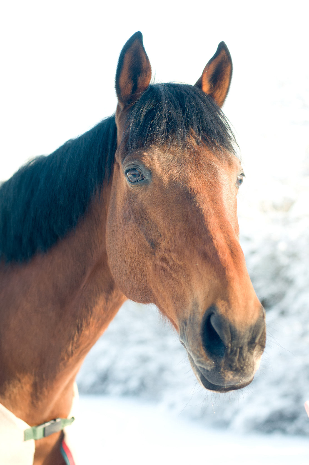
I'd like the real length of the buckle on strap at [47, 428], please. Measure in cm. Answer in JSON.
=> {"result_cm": 11.0}
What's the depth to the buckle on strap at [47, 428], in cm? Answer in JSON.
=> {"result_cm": 77.5}
